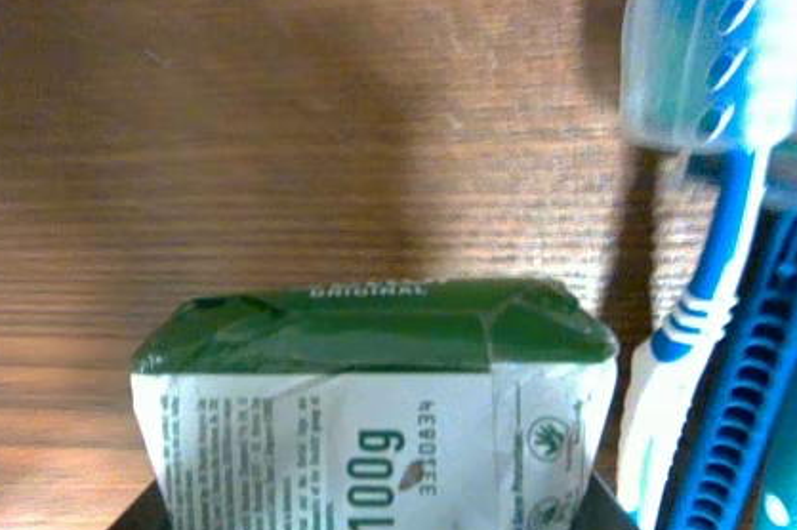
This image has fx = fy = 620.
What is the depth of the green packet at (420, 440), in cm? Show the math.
True span: about 4.7 cm
Edge pixels: (146, 444), (598, 439)
Span in the image = sqrt((598 - 146)^2 + (444 - 439)^2) = 452 px
Distance = focal length * true span / span in the image = 620 * 4.7 / 452 = 6.4 cm
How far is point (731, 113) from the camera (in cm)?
8.5
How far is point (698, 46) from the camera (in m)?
0.086
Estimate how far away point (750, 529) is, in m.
0.136
